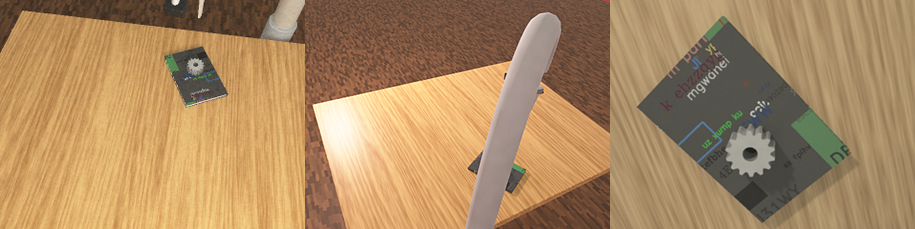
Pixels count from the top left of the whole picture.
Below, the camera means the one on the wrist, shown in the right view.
<question>Between the gear at (747, 157) and the spot at (903, 2), what's the distance?</question>
<answer>~19.9 centimetres</answer>
<question>the camera and the book at (735, 99) less than 20 centimetres apart?</question>
<answer>no</answer>
<question>Where along the depth axis is the gear at (747, 157), counting from the camera?</question>
<answer>~32.3 centimetres</answer>
<question>Could you tell me how far apart the spot at (677, 0) and the book at (735, 99) really are?</question>
<answer>~10.4 centimetres</answer>
<question>Which one's nearer, the spot at (747, 194) or the spot at (903, 2)?</question>
<answer>the spot at (903, 2)</answer>
<question>Does the spot at (655, 156) appear closer to the camera than the spot at (677, 0) in this picture?</question>
<answer>no</answer>
